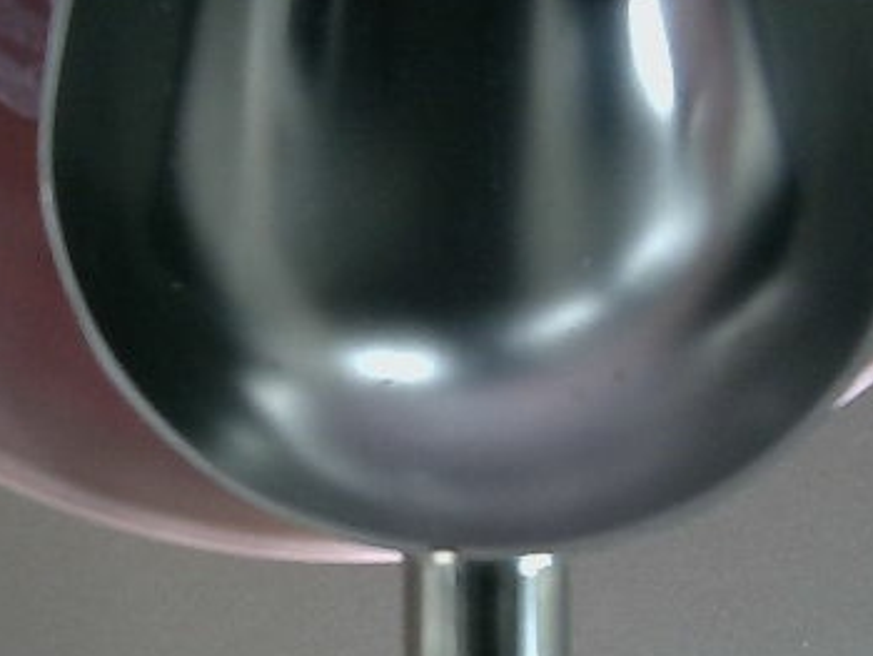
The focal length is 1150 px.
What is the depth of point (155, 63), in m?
0.133
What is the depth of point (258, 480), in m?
0.123
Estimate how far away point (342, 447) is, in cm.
12.5
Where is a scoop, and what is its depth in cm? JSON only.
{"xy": [477, 223], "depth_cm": 13.2}
